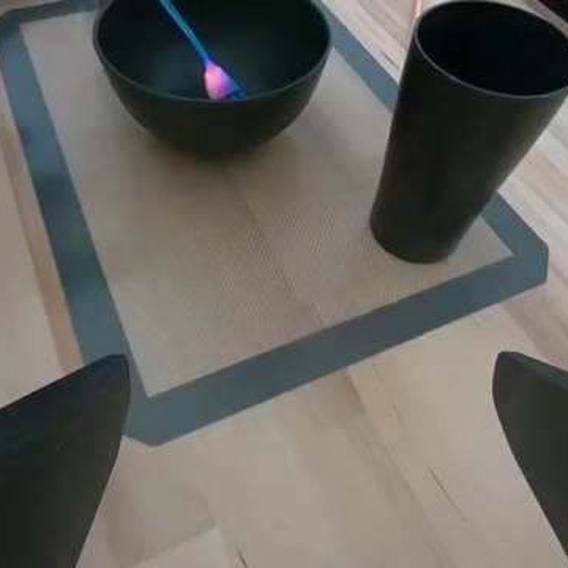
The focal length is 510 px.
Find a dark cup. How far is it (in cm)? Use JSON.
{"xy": [494, 65], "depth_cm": 26.9}
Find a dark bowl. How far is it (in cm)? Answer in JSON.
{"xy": [265, 37], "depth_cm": 37.7}
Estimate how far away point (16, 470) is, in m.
0.07
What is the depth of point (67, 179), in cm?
34.7
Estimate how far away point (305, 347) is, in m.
0.29
